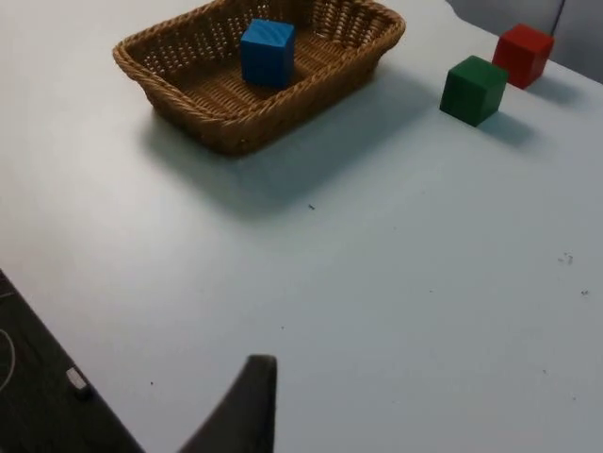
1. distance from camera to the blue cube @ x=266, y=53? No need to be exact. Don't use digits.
Sixty-four centimetres
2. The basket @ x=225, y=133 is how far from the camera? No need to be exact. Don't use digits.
Fifty-four centimetres
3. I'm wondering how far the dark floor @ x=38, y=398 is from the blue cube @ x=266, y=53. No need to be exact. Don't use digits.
One hundred one centimetres
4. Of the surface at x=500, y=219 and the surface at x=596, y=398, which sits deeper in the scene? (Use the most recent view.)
The surface at x=500, y=219
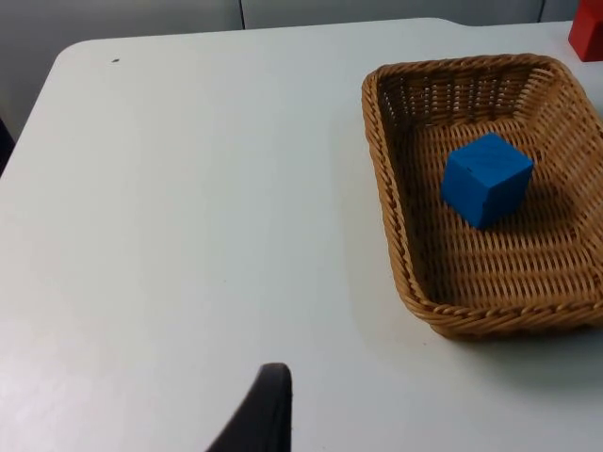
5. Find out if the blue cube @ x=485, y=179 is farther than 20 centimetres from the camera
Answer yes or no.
Yes
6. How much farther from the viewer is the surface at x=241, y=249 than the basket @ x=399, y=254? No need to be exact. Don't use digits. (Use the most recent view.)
Nine centimetres
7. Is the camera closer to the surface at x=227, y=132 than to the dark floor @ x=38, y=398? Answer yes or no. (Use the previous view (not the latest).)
Yes
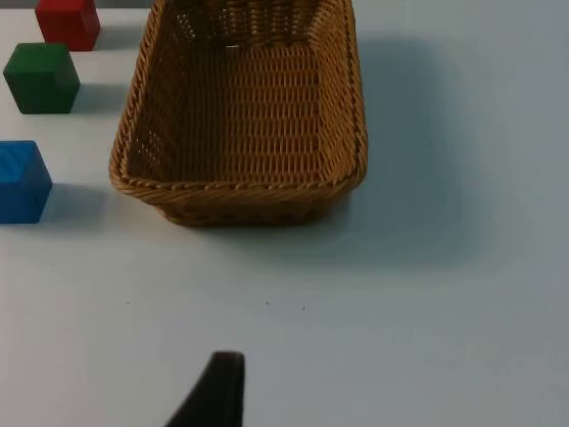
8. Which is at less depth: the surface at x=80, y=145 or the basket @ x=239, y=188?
The basket @ x=239, y=188
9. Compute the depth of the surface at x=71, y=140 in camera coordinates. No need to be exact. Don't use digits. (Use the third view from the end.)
Sixty centimetres
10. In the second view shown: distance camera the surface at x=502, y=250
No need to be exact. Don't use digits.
Forty-nine centimetres
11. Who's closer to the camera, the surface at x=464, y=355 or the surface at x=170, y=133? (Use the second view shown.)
The surface at x=464, y=355
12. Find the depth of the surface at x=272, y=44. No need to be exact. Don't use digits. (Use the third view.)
Sixty-eight centimetres
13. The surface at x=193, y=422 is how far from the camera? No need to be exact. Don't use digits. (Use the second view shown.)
Forty-two centimetres
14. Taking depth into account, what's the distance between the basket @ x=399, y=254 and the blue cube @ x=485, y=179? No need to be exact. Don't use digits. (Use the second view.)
Eleven centimetres
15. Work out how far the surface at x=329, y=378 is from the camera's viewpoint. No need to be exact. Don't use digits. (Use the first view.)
Forty-three centimetres
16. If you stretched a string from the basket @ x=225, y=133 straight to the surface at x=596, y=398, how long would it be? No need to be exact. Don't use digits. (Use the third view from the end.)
Thirty-eight centimetres
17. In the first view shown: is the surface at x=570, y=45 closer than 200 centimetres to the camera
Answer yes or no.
Yes
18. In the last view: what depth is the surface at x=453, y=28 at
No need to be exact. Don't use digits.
Seventy-two centimetres
